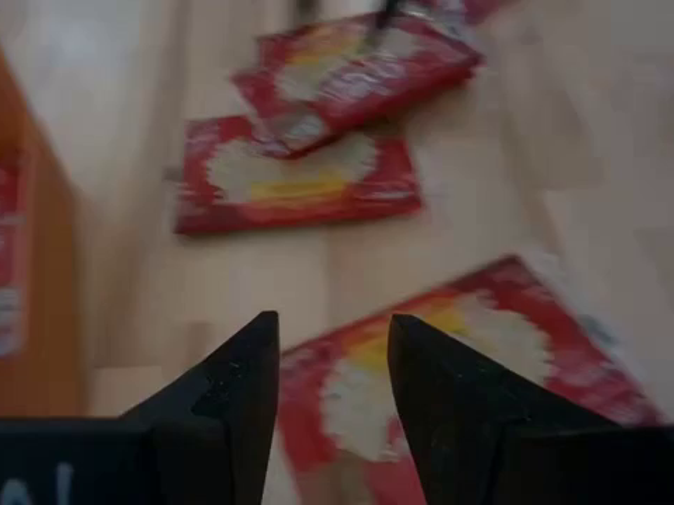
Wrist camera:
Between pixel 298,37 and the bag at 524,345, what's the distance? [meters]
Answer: Straight line: 0.289 m.
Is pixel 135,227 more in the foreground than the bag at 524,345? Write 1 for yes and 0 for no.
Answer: 0
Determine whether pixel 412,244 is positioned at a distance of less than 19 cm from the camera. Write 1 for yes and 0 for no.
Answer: 0
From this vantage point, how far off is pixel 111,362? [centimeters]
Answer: 23.6 cm.
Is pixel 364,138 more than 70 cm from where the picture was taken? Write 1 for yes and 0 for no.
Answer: 0
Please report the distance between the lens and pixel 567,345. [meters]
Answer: Roughly 0.219 m.
